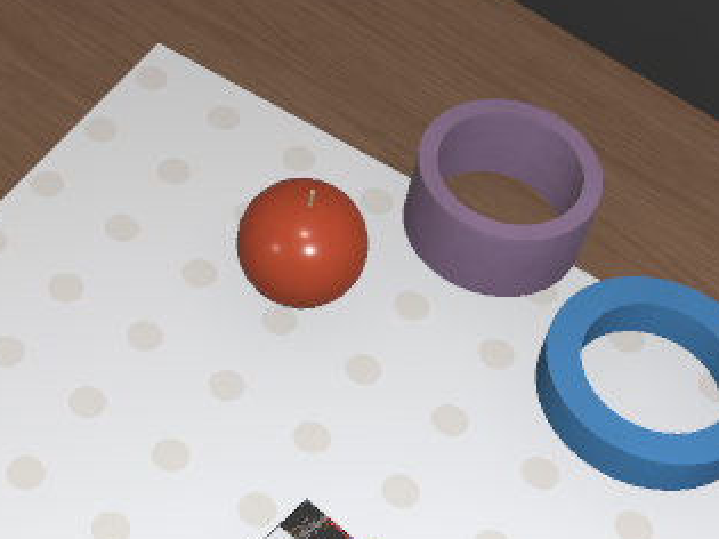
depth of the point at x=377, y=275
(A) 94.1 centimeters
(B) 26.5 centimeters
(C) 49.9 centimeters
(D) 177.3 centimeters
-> (A) 94.1 centimeters
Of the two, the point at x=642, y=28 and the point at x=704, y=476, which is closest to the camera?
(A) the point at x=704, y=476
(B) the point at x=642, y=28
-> (A) the point at x=704, y=476
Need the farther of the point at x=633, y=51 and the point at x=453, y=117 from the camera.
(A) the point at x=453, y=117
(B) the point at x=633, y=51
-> (B) the point at x=633, y=51
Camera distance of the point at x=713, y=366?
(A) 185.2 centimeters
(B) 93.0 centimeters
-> (B) 93.0 centimeters
